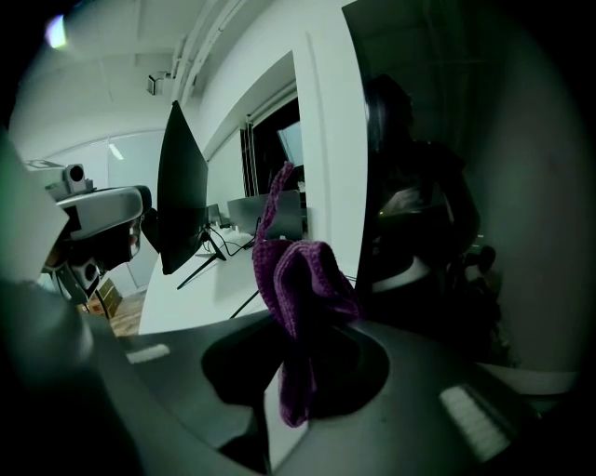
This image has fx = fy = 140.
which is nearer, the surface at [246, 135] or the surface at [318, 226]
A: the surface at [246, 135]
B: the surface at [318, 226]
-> B
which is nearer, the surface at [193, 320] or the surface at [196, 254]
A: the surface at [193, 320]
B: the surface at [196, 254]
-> A
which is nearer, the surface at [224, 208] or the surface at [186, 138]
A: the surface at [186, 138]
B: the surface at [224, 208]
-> A
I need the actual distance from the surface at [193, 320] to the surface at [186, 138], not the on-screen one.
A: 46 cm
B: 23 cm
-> A
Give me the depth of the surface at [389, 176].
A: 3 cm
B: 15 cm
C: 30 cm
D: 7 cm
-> D
